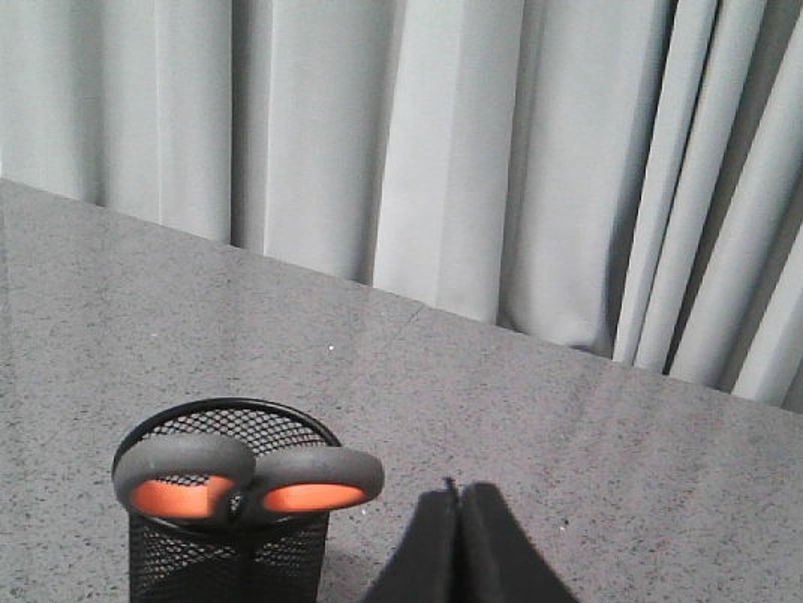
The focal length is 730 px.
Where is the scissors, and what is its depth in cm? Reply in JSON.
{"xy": [158, 483], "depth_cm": 24.3}
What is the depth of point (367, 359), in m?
0.59
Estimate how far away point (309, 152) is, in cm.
68.9
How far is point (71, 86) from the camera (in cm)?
73.5
